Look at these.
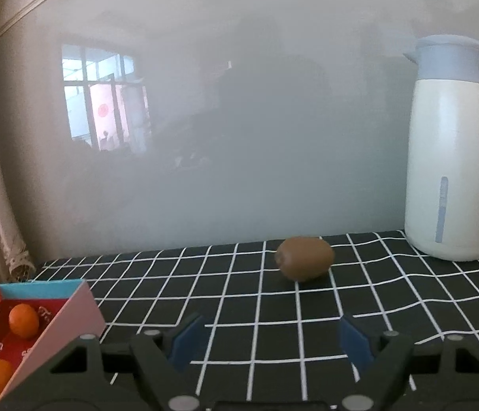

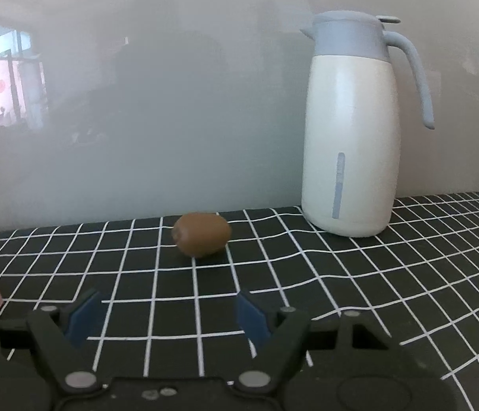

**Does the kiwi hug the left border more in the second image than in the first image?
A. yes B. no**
A

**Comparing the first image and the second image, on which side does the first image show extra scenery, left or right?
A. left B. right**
A

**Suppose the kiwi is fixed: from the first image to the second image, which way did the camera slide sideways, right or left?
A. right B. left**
A

